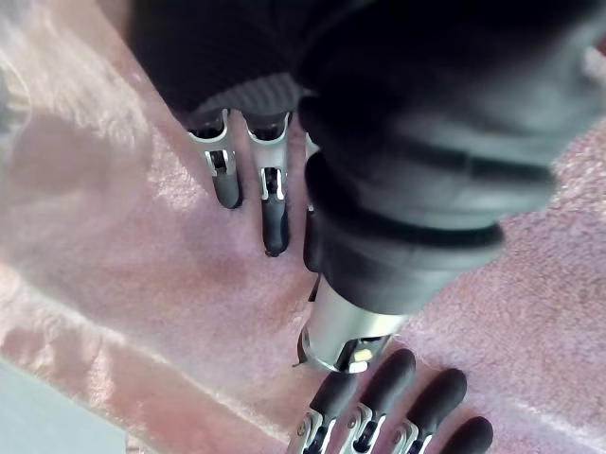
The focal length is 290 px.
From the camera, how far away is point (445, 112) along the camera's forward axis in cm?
4.6

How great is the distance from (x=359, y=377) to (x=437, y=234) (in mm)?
106

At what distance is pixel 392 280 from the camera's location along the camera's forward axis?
0.067 metres

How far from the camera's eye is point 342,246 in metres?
0.066

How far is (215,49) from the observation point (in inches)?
2.89

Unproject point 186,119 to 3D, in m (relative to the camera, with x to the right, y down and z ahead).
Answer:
(-0.042, -0.039, 0.096)

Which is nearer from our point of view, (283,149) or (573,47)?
(573,47)

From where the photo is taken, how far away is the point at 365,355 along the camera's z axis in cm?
10.0

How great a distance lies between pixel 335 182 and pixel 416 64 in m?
0.027

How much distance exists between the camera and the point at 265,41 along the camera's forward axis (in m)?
0.069

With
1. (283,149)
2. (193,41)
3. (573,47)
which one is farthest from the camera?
(283,149)

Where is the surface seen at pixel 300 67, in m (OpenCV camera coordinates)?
(-0.002, -0.041, 0.069)

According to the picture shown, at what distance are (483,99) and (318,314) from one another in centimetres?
7.5

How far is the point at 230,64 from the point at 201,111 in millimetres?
22

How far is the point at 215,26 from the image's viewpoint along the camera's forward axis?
0.222ft

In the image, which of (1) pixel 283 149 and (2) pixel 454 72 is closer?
(2) pixel 454 72

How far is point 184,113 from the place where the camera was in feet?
0.304

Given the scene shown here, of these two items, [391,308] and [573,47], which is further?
[391,308]

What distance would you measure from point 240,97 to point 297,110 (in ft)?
0.087

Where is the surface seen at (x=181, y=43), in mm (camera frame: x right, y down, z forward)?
(-32, -48, 71)

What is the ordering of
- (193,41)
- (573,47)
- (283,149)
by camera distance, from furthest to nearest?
1. (283,149)
2. (193,41)
3. (573,47)

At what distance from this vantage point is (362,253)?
6.4cm

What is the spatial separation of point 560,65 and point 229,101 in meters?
0.081
